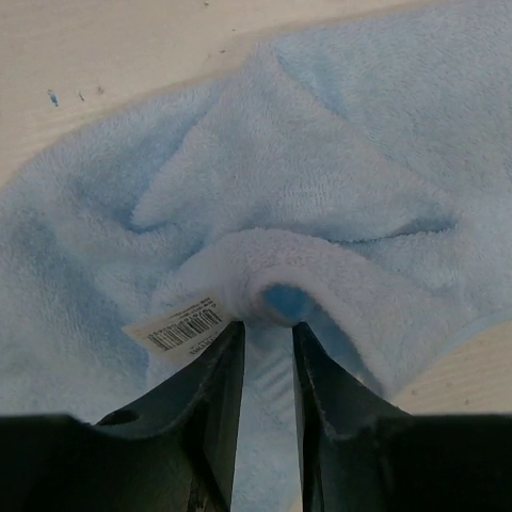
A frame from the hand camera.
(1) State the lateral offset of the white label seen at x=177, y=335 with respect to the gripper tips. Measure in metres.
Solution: 0.037 m left
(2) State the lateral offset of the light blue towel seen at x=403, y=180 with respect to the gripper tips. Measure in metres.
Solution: 0.052 m right
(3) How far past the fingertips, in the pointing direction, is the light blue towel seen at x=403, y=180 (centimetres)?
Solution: 4.9 cm
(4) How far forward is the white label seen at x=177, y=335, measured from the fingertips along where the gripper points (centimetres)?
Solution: 0.6 cm
